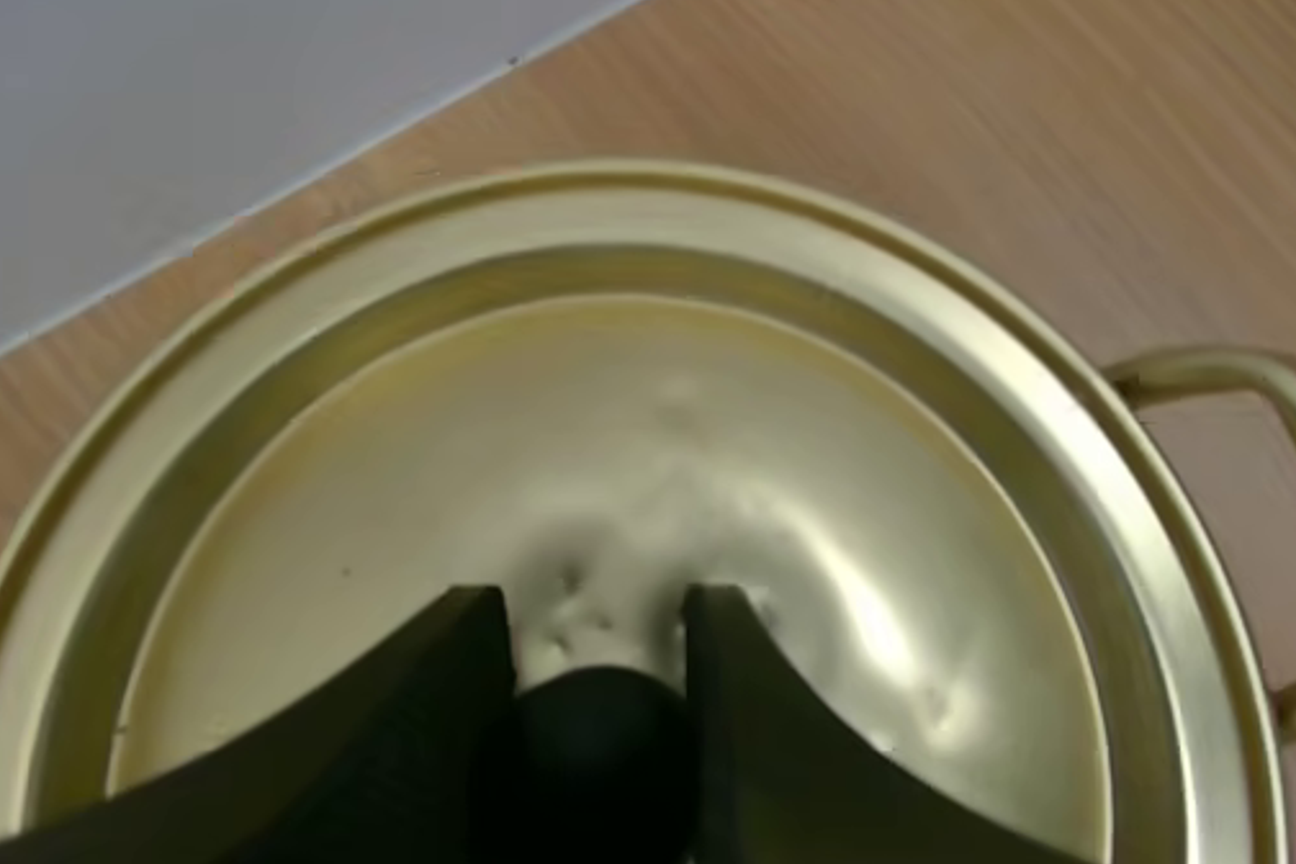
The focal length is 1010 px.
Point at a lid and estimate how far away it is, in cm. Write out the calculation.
Location: (597, 387)
Edge pixels: (47, 486), (1233, 609)
Apparent size = √((1233 - 47)² + (609 - 486)²) = 1192 px
True size ≈ 15.7 cm
Depth = focal length · true size / apparent size = 1010 · 15.7 / 1192 = 13.3 cm
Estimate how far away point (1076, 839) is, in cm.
13.1
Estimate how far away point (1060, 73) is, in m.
0.251
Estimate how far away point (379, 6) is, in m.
0.201
